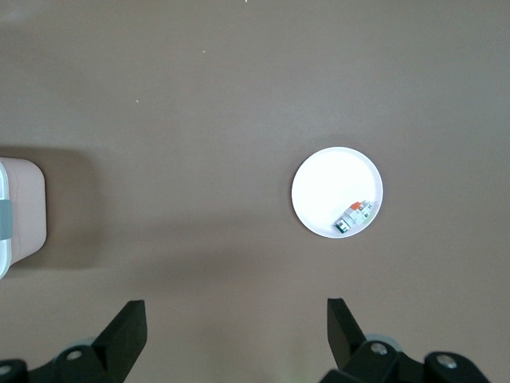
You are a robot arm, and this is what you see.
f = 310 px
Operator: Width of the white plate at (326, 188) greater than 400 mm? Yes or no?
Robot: no
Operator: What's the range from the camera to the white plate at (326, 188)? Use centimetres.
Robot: It's 63.4 cm away.
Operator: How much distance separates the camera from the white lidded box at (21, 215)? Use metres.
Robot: Roughly 0.544 m.
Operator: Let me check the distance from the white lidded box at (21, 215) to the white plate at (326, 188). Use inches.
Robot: They're about 22.5 in apart.
